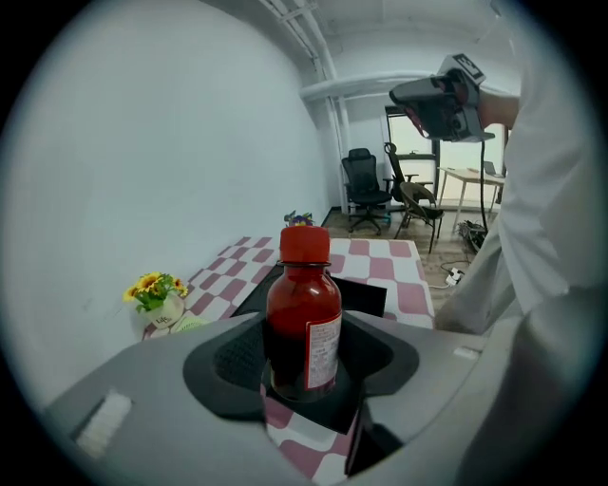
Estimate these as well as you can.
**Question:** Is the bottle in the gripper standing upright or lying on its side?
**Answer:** The bottle is upright.

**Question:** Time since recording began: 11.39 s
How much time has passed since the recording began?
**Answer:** 11.39 seconds

**Question:** Which of these is closer to the viewer: pixel x=394, y=178 or the point @ x=356, y=293?
**Answer:** The point @ x=356, y=293 is in front.

**Question:** Estimate how far the small bottle @ x=304, y=322 lies from the point @ x=356, y=293 in the physical scene. In feet, please.
**Answer:** Best guess: 0.8 ft.

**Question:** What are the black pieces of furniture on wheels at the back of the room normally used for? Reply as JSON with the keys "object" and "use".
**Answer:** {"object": "office chair", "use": "sitting at a desk"}

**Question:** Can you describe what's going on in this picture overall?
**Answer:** A gripper with grey and black jaws is around a reddish-brown bottle above a table with a checkered cloth. Yellow flowers stand in a pale pot to the left, and a person in light clothing is on the right holding a dark device. Office chairs and a desk are in the background of the white-walled room.

